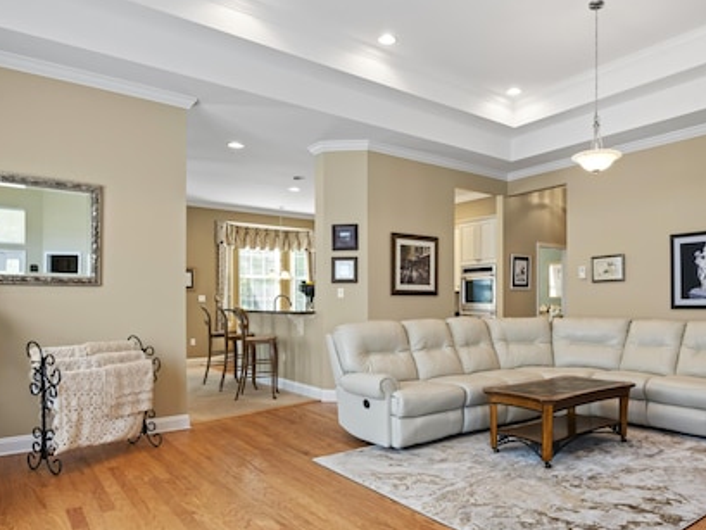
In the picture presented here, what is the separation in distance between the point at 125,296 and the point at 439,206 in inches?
145

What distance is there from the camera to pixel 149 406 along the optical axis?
4.08 m

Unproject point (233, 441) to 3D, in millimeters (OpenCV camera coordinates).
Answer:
(-957, 1451, 4373)

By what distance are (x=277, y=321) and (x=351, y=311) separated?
1.36 m

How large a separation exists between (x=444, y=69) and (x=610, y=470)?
396 centimetres

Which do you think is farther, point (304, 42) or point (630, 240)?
point (630, 240)

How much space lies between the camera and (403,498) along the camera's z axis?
9.65 feet

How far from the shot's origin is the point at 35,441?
157 inches

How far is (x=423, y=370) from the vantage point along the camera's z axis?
460cm

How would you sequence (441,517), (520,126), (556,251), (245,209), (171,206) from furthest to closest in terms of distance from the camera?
(245,209), (556,251), (520,126), (171,206), (441,517)

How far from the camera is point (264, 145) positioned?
6492 millimetres

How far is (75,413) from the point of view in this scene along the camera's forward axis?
3.73 meters

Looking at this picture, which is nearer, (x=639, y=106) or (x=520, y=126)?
(x=639, y=106)

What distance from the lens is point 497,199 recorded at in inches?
296

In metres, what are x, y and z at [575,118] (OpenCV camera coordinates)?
(2.48, -1.62, 5.72)

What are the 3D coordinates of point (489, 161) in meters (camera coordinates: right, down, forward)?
(1.73, -1.29, 6.59)

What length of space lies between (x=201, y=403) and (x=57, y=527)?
3.21 meters

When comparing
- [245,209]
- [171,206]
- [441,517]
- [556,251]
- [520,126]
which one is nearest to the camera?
[441,517]

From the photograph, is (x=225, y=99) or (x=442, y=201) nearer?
(x=225, y=99)

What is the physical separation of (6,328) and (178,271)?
4.23ft

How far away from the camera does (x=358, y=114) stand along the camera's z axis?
17.6ft

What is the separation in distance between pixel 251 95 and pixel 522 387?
3341 millimetres

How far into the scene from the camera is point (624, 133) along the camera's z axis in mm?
5345
